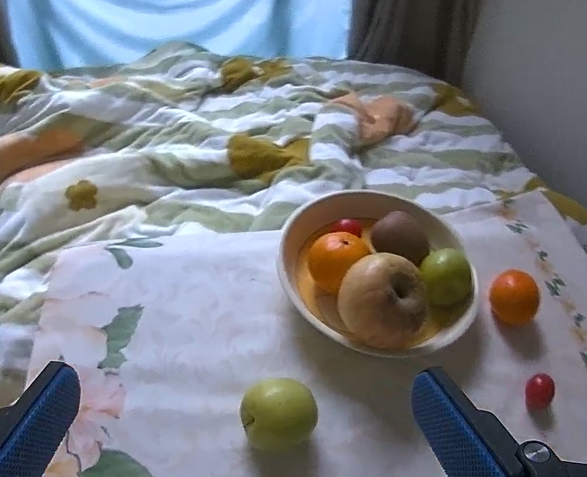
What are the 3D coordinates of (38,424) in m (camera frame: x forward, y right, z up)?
(0.073, -0.061, -0.045)

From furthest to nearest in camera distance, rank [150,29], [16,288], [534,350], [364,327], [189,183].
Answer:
[150,29]
[189,183]
[16,288]
[534,350]
[364,327]

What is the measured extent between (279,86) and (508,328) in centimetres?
91.1

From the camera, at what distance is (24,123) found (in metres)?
0.735

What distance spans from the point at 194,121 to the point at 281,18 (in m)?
0.815

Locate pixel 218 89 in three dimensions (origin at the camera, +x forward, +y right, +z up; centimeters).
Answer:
(105.8, -20.7, 42.8)

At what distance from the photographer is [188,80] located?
1.019 m

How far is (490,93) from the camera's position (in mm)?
1205

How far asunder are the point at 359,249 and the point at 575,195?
0.928 meters

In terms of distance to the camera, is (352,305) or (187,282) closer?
(352,305)

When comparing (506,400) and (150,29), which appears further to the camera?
(150,29)

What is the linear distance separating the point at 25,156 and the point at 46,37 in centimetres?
83.9

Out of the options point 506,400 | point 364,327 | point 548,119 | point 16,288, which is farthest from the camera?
point 548,119

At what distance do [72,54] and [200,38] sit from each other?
0.516m

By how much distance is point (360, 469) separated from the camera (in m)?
0.257

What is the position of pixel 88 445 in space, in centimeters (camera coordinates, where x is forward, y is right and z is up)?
(24.3, -15.5, -16.1)

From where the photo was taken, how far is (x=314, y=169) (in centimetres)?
70.1

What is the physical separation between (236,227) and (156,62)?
749 mm

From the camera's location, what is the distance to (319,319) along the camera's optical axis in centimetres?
33.8

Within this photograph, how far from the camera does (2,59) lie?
3.359 feet

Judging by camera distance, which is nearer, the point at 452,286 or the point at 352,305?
the point at 352,305

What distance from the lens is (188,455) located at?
253 mm

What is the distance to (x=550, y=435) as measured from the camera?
0.274m
